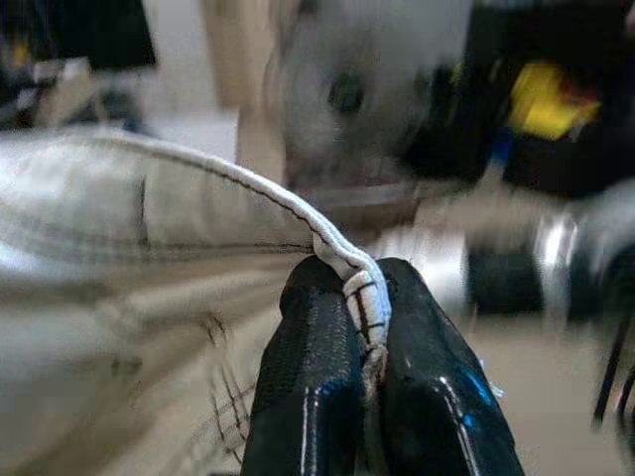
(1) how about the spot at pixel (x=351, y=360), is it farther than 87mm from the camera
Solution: no
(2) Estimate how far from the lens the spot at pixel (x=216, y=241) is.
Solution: Approximately 91mm.
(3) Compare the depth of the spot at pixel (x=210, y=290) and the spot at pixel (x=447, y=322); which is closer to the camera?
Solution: Looks like the spot at pixel (x=447, y=322).
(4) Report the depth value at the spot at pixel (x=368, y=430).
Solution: Close to 65mm.
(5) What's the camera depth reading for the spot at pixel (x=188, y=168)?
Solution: Depth: 85mm.
